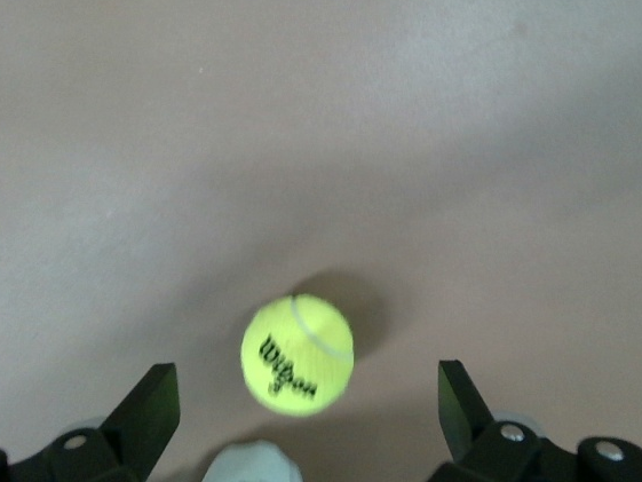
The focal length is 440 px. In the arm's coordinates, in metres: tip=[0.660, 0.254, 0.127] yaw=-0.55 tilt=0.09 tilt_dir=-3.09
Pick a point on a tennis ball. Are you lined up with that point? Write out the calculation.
Tennis ball: pixel (298, 339)
Going straight down, the gripper lands at: (335, 265)
Gap right in the image ≈ -0.018 m
Gap up in the image ≈ -0.030 m
Image right, in the arm's axes = (cos(yaw), sin(yaw)) = (cos(-0.55), sin(-0.55)) = (0.853, -0.523)
Image up, in the arm's axes = (-sin(yaw), cos(yaw)) = (0.523, 0.853)
Move = gap right · image right + gap up · image up = -0.018 · (0.853, -0.523) + (-0.030) · (0.523, 0.853) = (-0.031, -0.016) m
Target = tip + move = (0.660, 0.254) + (-0.031, -0.016) = (0.629, 0.238) m
Distance to move = √((-0.031)² + (-0.016)²) = 0.035 m
Lined up (within 0.02 m)? 0.035 ≥ 0.02, so no
